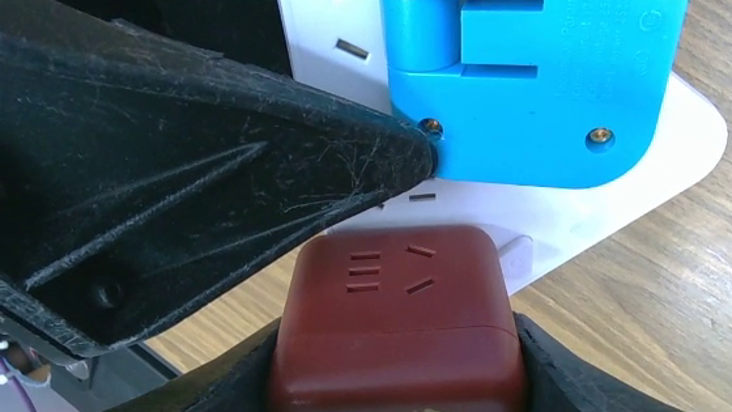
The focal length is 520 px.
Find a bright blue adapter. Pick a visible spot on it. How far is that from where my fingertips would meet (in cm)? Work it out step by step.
Where the fingertips would meet: at (402, 325), depth ≈ 14.9 cm
Bright blue adapter: at (530, 49), depth ≈ 9.6 cm
Forward = object depth - fingertip depth = 9.6 - 14.9 = -5.3 cm
Right of the fingertips ≈ 2.6 cm
Down from the fingertips ≈ -5.8 cm
Distance = √(forward² + right² + down²) = √((-5.3)² + 2.6² + (-5.8)²) = 8.3 cm
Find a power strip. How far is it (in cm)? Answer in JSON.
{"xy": [541, 228], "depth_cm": 14.4}
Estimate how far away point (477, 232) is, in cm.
14.1
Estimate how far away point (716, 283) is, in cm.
19.6
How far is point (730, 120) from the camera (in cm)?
17.1
